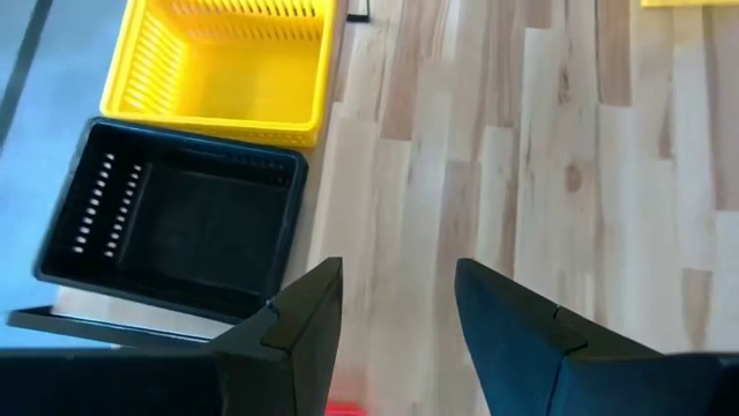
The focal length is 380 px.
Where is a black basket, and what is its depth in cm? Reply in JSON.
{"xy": [170, 232], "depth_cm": 28.6}
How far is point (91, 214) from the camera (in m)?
0.257
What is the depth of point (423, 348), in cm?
41.2
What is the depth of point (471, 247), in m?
0.432
